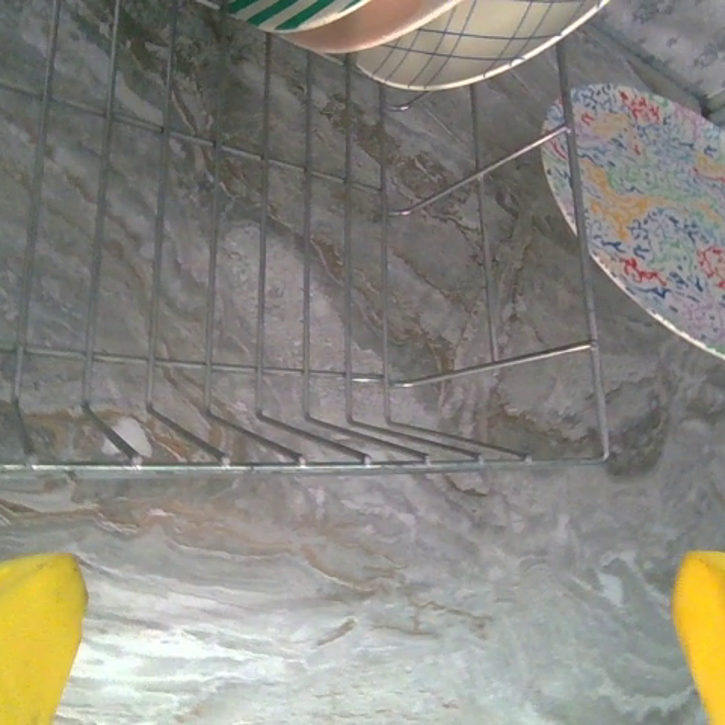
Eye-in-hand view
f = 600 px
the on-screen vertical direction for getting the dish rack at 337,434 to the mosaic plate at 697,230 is up
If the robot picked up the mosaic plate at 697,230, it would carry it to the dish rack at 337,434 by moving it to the left in the frame.
